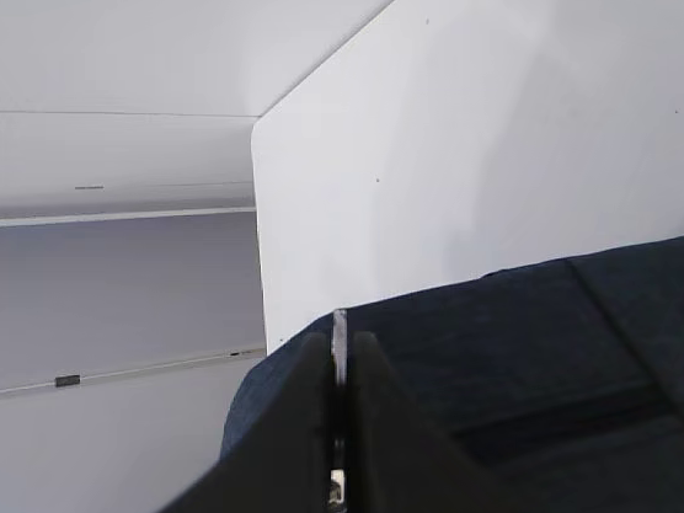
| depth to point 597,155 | 290 millimetres. |
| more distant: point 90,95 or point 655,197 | Point 90,95. |
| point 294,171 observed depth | 678 millimetres. |
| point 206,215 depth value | 1419 millimetres. |
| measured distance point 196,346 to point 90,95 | 814 millimetres. |
